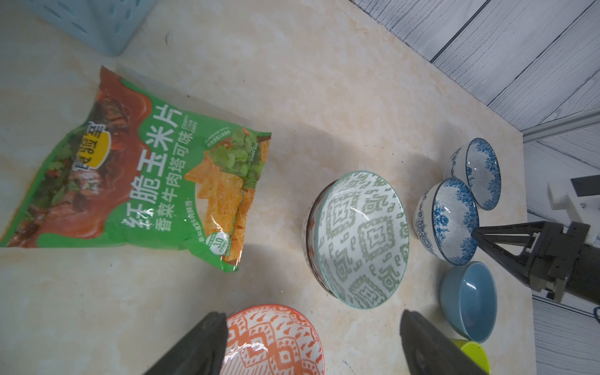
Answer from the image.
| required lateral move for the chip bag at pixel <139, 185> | left |
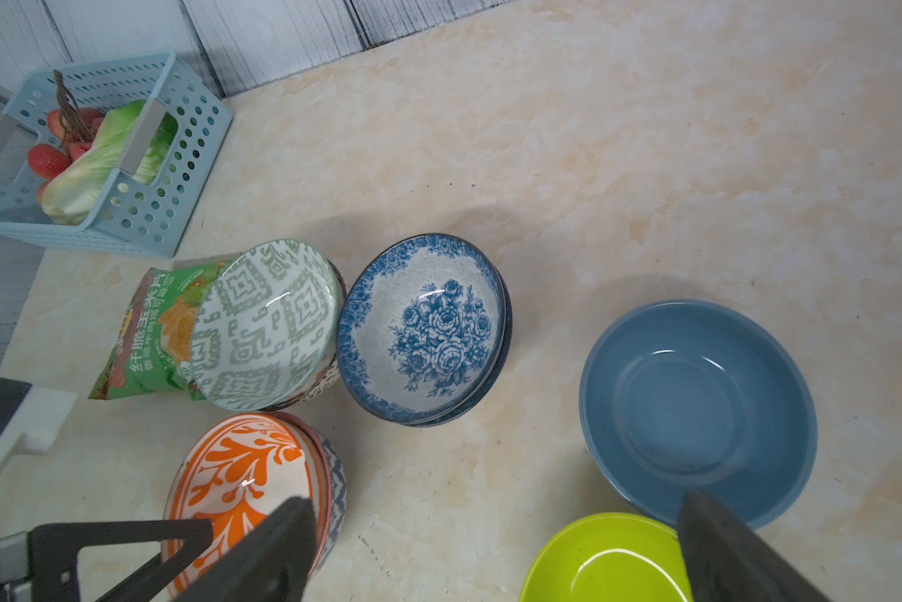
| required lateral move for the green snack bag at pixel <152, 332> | left |
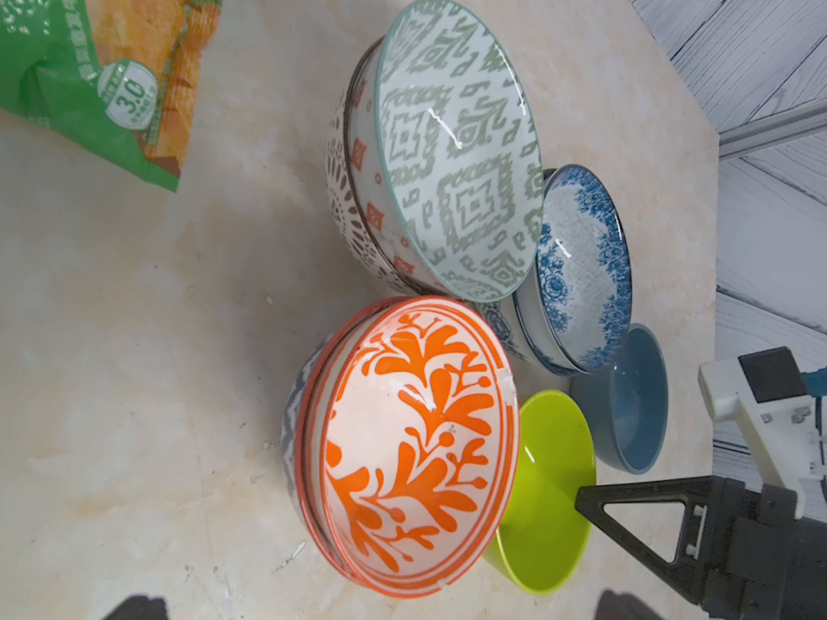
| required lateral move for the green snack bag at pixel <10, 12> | left |
